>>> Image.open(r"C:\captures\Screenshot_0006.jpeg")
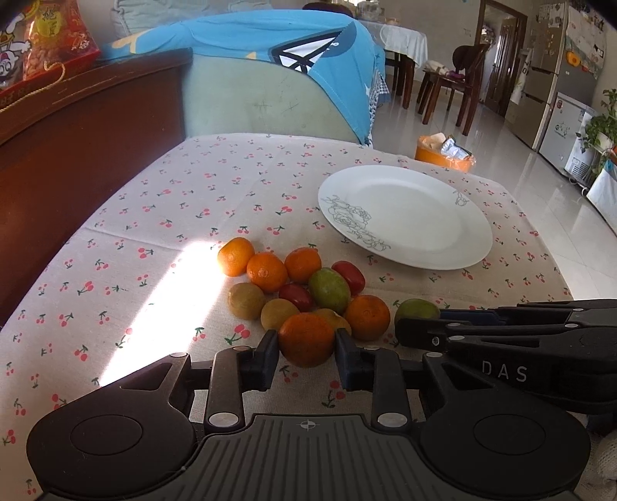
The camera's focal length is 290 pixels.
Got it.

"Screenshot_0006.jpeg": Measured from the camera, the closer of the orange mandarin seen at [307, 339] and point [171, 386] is point [171, 386].
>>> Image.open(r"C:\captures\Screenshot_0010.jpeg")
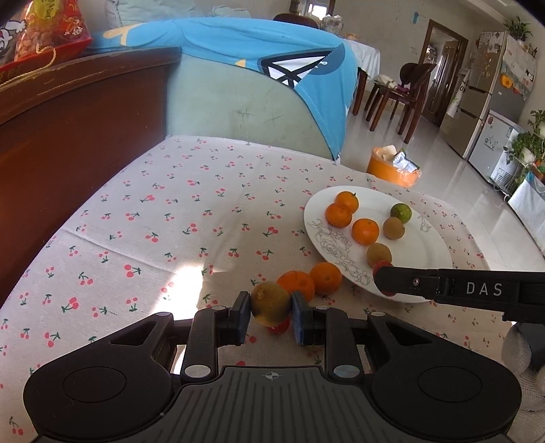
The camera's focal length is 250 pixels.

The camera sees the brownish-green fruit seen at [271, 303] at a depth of 13.6 centimeters.
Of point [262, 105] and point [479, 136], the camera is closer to point [262, 105].
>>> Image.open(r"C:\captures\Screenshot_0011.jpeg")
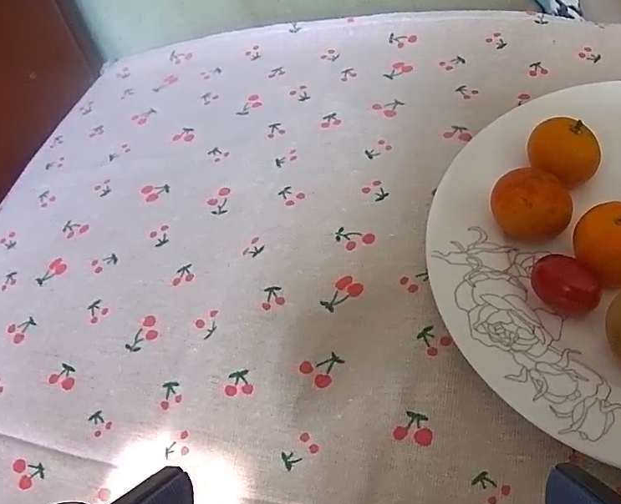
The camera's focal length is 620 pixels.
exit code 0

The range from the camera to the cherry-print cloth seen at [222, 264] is 27.7 centimeters.
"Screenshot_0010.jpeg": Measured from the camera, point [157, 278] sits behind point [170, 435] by 16.7 centimeters.
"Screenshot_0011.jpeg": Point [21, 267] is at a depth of 30.9 centimeters.
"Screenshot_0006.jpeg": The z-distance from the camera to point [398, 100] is 238.2 centimeters.
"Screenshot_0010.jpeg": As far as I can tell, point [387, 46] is 314.7 centimeters from the camera.
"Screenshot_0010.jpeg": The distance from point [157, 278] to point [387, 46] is 487.7 centimeters.
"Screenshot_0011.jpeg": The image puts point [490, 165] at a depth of 26.2 centimeters.
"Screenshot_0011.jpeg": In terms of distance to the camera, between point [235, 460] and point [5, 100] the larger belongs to point [5, 100].
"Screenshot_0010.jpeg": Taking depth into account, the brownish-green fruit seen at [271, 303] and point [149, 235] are 16.5 centimeters apart.
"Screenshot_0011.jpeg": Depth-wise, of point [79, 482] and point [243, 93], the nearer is point [79, 482].
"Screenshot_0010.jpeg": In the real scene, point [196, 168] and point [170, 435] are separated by 35.3 centimeters, point to point.
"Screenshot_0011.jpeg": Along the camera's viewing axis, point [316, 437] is 21.2 centimeters out.
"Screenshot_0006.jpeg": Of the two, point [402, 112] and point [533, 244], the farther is point [402, 112].
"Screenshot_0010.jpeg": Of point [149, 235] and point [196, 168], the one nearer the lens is point [149, 235].
